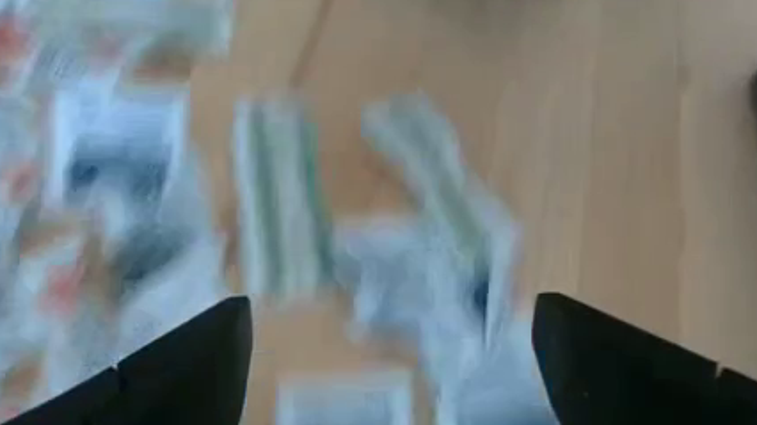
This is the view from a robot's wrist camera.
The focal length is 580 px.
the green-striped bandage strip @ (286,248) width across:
3.3 centimeters
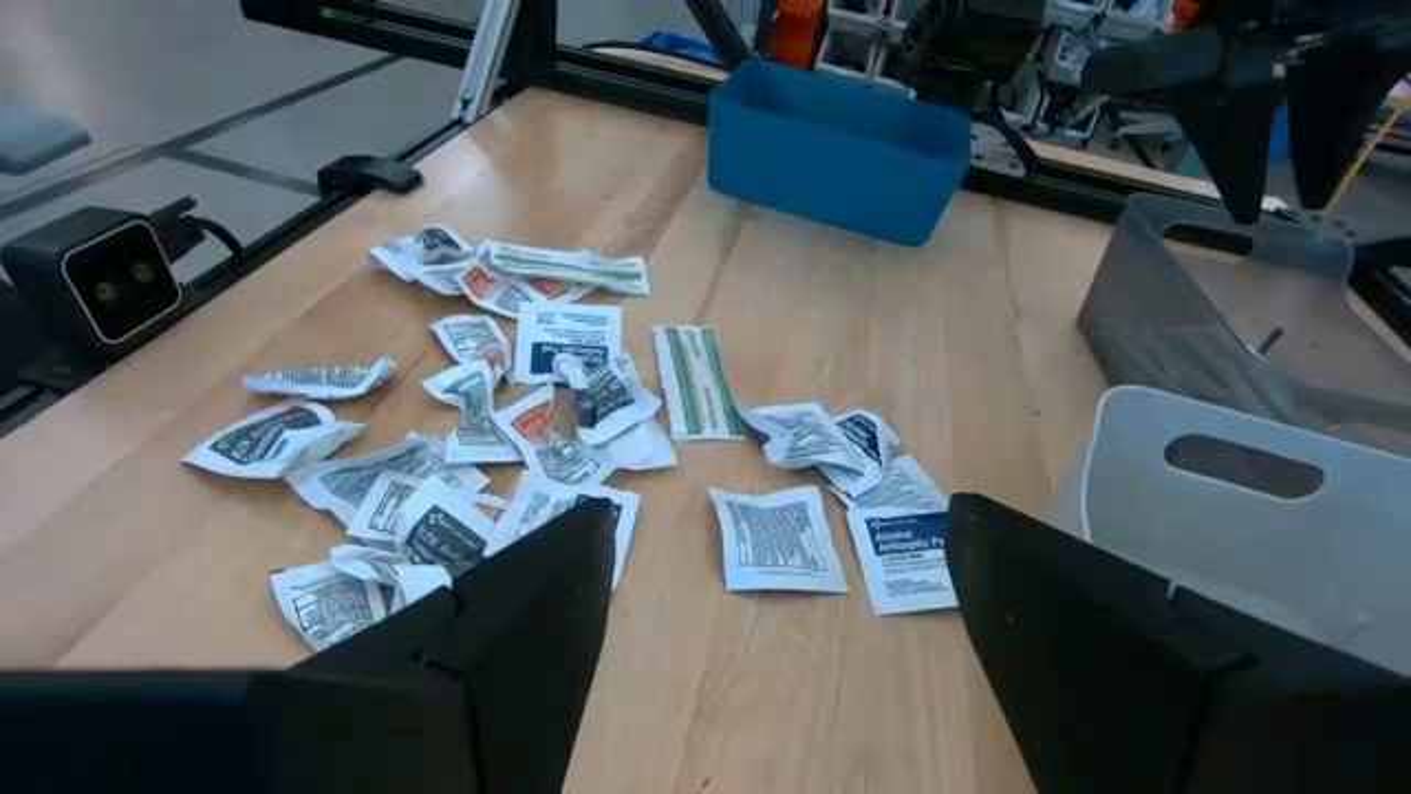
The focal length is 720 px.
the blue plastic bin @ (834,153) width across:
17.5 centimeters
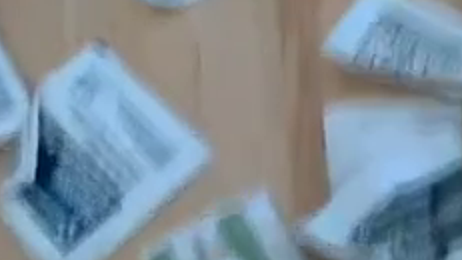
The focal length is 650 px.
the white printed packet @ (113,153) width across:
4.9 centimeters
